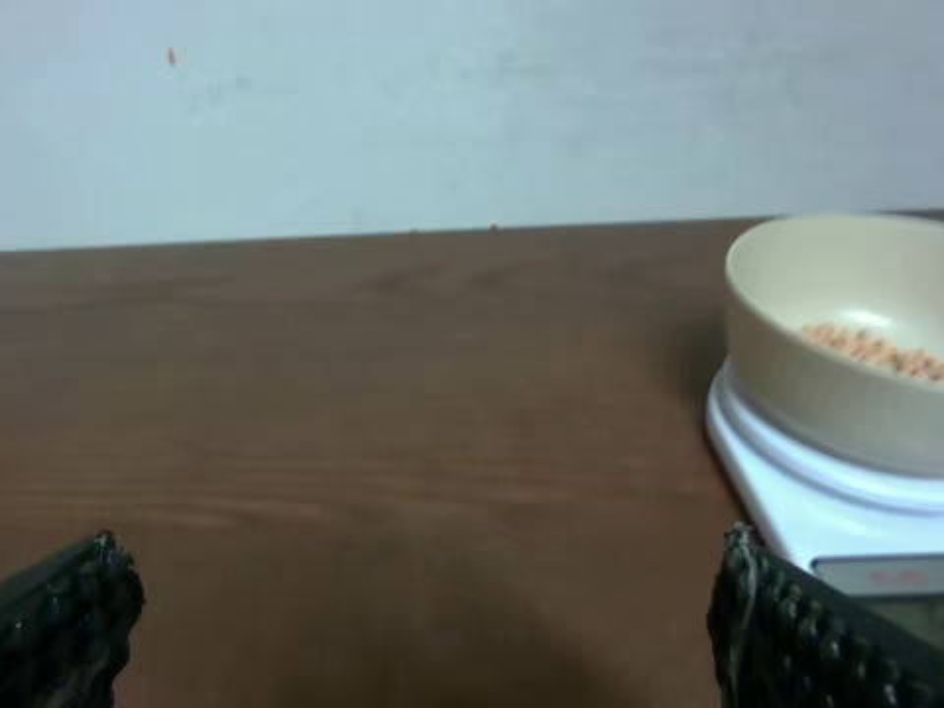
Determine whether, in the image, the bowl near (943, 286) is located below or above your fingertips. Above
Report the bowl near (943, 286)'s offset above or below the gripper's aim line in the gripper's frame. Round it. Down by 5 cm
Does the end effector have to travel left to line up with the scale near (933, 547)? No
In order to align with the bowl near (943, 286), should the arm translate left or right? Right
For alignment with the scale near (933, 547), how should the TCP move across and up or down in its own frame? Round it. Right by 22 cm, down by 12 cm
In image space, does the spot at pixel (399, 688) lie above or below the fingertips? Below
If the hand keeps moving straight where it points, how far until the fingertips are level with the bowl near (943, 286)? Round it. Approximately 26 cm
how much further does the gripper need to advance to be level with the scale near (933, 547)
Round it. Approximately 14 cm
